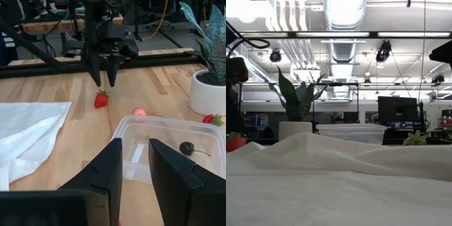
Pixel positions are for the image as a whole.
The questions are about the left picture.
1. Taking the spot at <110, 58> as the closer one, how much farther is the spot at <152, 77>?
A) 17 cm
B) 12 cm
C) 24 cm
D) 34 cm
A
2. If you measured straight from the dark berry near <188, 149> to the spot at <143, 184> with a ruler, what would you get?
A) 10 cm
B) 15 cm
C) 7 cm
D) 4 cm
A
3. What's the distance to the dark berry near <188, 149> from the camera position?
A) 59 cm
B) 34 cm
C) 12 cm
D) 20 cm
B
